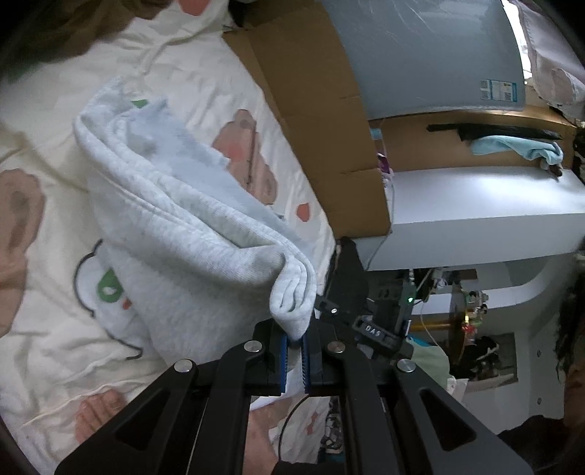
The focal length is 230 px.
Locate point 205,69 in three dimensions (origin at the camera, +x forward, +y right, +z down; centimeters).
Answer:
(26.7, -14.8, -28.8)

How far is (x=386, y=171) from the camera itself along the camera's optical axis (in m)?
0.604

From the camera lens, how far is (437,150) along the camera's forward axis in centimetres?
68.8

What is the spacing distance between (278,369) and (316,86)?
598 mm

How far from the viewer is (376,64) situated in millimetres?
406

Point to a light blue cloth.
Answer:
(519, 147)

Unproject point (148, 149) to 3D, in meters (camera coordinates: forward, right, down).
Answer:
(0.187, -0.157, -0.100)

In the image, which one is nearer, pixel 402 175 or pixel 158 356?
pixel 158 356

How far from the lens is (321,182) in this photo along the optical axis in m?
0.627

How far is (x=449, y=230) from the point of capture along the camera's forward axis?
0.604 m

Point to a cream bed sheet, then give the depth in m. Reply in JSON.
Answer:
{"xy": [205, 91], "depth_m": 0.274}

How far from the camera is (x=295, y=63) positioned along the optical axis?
44.0 centimetres

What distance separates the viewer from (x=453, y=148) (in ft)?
2.153

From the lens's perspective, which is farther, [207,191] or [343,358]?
[207,191]

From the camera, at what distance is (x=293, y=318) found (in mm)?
93

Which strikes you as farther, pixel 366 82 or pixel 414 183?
pixel 414 183

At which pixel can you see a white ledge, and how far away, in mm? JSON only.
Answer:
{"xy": [475, 204], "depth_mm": 570}

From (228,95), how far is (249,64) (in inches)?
8.42

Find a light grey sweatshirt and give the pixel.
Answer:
[175,238]

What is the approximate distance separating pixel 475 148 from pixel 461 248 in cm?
39.6

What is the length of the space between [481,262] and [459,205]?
25.7cm
